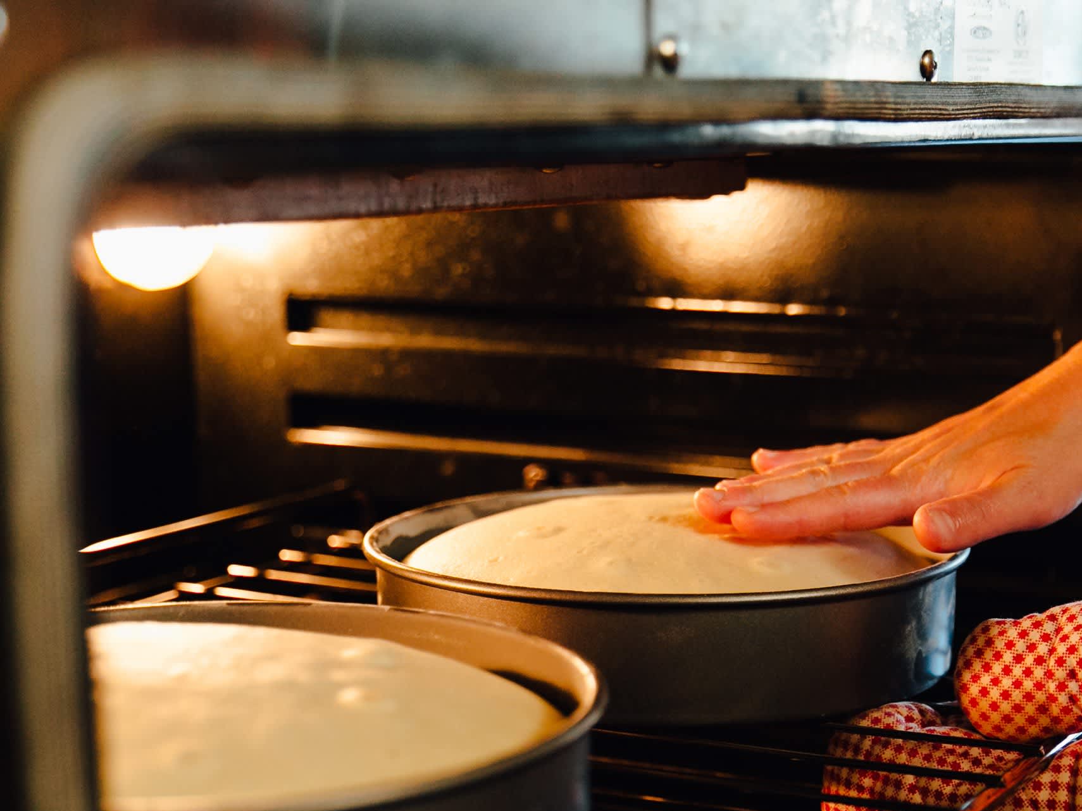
* **the oven vent slot located at (685, 334) to the round cake pan located at (700, 631) straight line:** 423 millimetres
* **depth reading for point (226, 359):** 1412 millimetres
* **the oven vent slot located at (685, 334) distance from lens:** 1348 millimetres
* **the pale yellow batter located at (653, 551) or point (164, 711) in front:** Point (164, 711)
* **the round cake pan located at (700, 631) distance to camera:** 956 millimetres
* **point (544, 411) distance from viewpoint:** 1386 millimetres
* **distance camera to point (83, 91):** 664 millimetres
